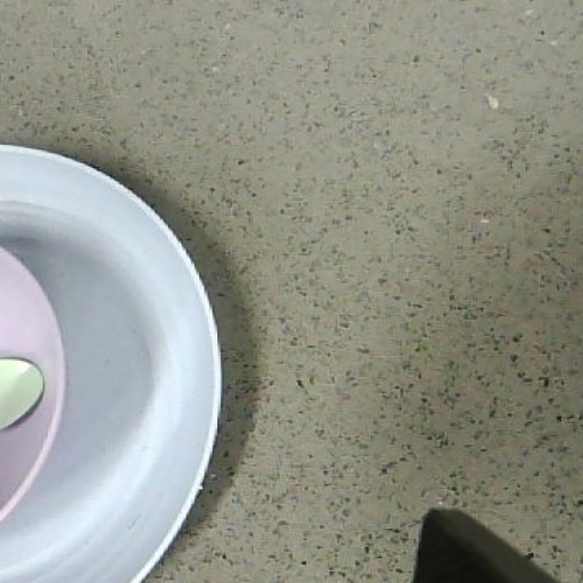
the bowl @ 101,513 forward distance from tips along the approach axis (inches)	7
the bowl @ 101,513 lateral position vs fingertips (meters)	0.04 to the left
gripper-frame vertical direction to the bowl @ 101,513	down
